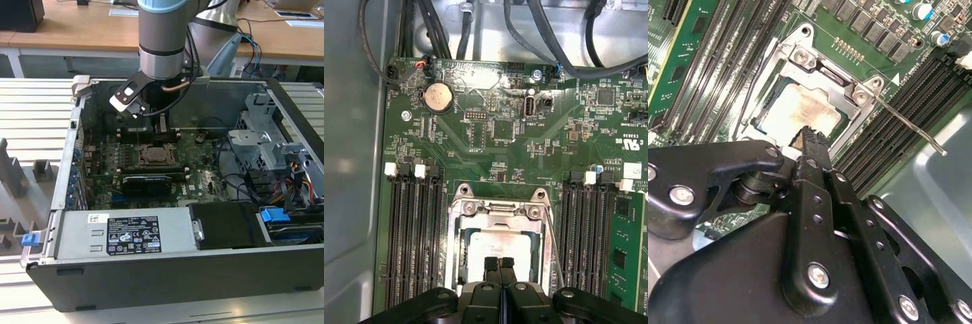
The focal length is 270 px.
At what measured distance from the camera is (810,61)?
6.36 inches

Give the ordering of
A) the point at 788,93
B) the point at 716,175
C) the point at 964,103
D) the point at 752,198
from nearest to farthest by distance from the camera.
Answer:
the point at 716,175, the point at 752,198, the point at 788,93, the point at 964,103

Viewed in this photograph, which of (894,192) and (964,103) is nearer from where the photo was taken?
(964,103)

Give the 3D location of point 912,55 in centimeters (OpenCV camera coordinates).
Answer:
(6.3, -6.6, 16.9)

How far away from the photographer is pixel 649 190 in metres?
0.062

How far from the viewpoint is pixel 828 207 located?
9.3 cm

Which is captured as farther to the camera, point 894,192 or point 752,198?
point 894,192

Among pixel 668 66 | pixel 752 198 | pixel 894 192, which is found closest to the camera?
pixel 752 198

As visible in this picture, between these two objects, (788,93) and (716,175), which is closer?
(716,175)

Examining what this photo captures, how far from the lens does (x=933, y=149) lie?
0.203m

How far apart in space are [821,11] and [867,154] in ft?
0.338

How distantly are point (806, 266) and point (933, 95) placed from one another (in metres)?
0.160

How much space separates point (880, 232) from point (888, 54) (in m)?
0.118

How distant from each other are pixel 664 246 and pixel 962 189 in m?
0.166

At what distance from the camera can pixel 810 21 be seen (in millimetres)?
153

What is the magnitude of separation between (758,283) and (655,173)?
0.129ft

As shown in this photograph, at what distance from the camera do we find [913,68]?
174 mm

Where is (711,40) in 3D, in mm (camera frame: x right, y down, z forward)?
(-58, -71, 152)

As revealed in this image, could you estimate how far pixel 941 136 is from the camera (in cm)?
20.0

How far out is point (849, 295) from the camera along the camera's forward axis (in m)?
0.070

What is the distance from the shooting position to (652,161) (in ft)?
0.233

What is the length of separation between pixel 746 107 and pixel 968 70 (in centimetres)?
13.7

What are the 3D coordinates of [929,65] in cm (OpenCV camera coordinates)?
(7.3, -5.9, 16.8)
